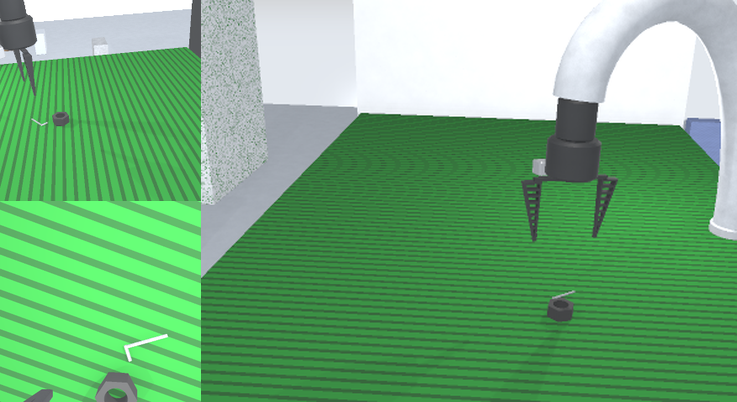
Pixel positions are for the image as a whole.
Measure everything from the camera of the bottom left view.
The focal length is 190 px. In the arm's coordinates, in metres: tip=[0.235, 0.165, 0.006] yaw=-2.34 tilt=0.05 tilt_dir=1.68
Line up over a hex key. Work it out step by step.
Hex key: pixel (141, 343)
Going straight down, the gripper lands at: (141, 336)
Error right in the image ≈ -0.001 m
Error up in the image ≈ -0.006 m
Image right, in the arm's axes = (cos(yaw), sin(yaw)) = (cos(-2.34), sin(-2.34)) = (-0.696, -0.718)
Image up, in the arm's axes = (-sin(yaw), cos(yaw)) = (0.718, -0.696)
Move = error right · image right + error up · image up = -0.001 · (-0.696, -0.718) + (-0.006) · (0.718, -0.696) = (-0.004, 0.005) m
Goal = tip + move = (0.235, 0.165) + (-0.004, 0.005) = (0.231, 0.170) m
Distance to move = √((-0.004)² + 0.005²) = 0.006 m
Lined up already (within 0.02 m)? 0.006 < 0.02, so yes
